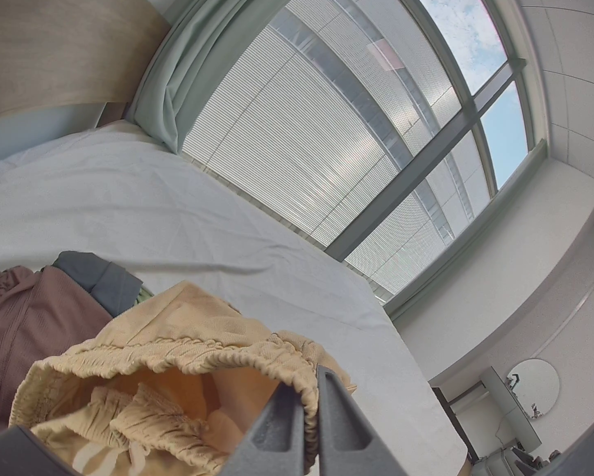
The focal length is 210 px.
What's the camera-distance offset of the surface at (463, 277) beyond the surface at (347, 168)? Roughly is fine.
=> around 0.4 m
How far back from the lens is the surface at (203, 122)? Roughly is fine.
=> around 1.0 m
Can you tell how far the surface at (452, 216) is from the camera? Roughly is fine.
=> around 1.7 m
